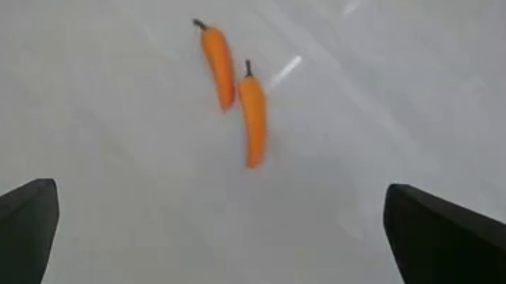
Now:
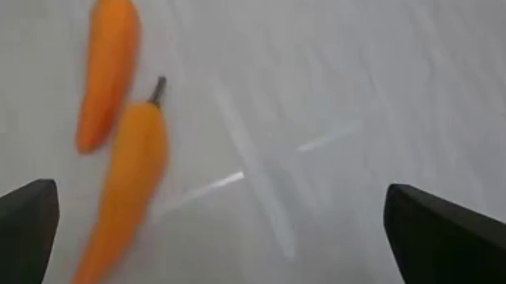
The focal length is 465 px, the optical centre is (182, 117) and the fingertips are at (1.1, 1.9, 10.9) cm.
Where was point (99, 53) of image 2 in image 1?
[214, 61]
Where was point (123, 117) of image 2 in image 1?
[240, 89]
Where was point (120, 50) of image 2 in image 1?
[223, 57]
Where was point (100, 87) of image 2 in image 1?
[223, 79]
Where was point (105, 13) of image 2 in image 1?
[209, 42]
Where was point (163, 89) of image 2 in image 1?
[250, 66]
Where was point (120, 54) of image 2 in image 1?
[224, 59]
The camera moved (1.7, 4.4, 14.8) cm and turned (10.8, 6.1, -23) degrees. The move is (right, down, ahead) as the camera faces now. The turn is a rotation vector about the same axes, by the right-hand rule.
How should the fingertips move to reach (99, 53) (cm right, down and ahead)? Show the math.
In image 1: (214, 61)
Lens distortion: small
With the camera's turn undone = (214, 61) rotated by (-10.8, -6.1, 23) degrees = (167, 154)
Disparity in y = 154 - 53 = 101 px
Pixels from centre = 154 - 117 = 37 px
Depth = (focal length * move down - pixels from centre * move ahead) / disparity = (465 * 4.4 - 37 * 14.8) / 101 = (2046 - 547.6) / 101 = 1498.4 / 101 = 14.8 cm
Right of the camera = (x - centre x) * depth / focal length = (99 - 182) * 14.8 / 465 = -2.6 cm
Down from the camera = (y - centre y) * depth / focal length = (53 - 117) * 14.8 / 465 = -2.0 cm
Offset = (right, down, depth) - fingertips = (-2.6, -2.0, 14.8) - (1.1, 1.9, 10.9) = (-3.7, -3.9, 3.9) cm
Is that point where the fingertips would close? no
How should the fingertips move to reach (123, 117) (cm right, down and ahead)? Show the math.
In image 1: (240, 89)
Lens distortion: small
With the camera's turn undone = (240, 89) rotated by (-10.8, -6.1, 23) degrees = (181, 190)
Disparity in y = 190 - 117 = 73 px
Pixels from centre = 190 - 117 = 73 px
Depth = (focal length * move down - pixels from centre * move ahead) / disparity = (465 * 4.4 - 73 * 14.8) / 73 = (2046 - 1080.4) / 73 = 965.6 / 73 = 13.2 cm
Right of the camera = (x - centre x) * depth / focal length = (123 - 182) * 13.2 / 465 = -1.7 cm
Down from the camera = (y - centre y) * depth / focal length = (117 - 117) * 13.2 / 465 = 0.0 cm
Offset = (right, down, depth) - fingertips = (-1.7, 0.0, 13.2) - (1.1, 1.9, 10.9) = (-2.8, -1.9, 2.3) cm
Is that point where the fingertips would close? no
